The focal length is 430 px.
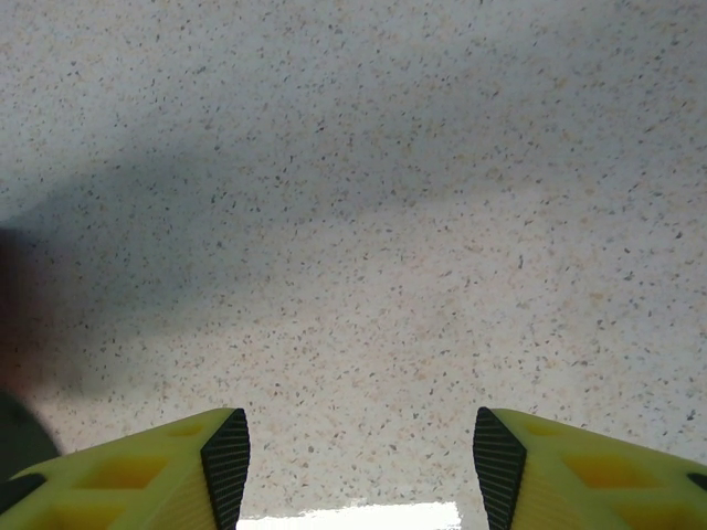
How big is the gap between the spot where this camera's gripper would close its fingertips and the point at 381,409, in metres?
0.174

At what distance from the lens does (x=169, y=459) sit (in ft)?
0.221

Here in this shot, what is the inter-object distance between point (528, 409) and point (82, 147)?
1.161 feet

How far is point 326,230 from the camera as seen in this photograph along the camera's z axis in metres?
0.277

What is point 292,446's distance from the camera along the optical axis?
0.266 metres

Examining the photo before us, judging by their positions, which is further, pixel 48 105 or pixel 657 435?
pixel 48 105

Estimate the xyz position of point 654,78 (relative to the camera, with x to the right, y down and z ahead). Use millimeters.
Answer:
(176, -112, 252)

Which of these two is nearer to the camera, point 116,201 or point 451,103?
point 451,103

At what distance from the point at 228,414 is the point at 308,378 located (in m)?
0.190

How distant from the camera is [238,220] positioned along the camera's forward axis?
0.949 ft

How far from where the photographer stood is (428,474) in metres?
0.250

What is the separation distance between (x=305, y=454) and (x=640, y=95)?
0.963 feet

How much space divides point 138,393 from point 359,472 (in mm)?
156

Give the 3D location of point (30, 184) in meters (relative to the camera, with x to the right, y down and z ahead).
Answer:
(-0.245, -0.064, 0.323)

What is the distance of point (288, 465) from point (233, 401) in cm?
5.3

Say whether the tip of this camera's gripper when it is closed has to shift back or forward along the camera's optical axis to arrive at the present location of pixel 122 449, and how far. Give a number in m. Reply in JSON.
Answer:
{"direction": "back", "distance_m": 0.023}

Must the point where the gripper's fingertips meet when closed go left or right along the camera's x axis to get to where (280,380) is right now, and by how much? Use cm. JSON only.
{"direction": "left", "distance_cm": 4.9}

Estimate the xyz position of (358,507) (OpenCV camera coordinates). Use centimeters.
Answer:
(0.2, 14.1, 25.5)

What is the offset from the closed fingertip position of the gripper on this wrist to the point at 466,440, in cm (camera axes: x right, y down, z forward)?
(6.3, 6.4, 15.5)

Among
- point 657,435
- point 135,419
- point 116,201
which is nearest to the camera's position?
point 657,435

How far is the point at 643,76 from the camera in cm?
25.3

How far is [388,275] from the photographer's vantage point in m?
0.267

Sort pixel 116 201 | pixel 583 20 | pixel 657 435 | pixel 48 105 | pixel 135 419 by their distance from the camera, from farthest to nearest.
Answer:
pixel 48 105 > pixel 116 201 > pixel 135 419 > pixel 583 20 > pixel 657 435

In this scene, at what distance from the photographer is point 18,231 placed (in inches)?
12.61

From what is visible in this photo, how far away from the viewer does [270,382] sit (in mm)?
273

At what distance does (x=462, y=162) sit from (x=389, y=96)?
2.57 inches
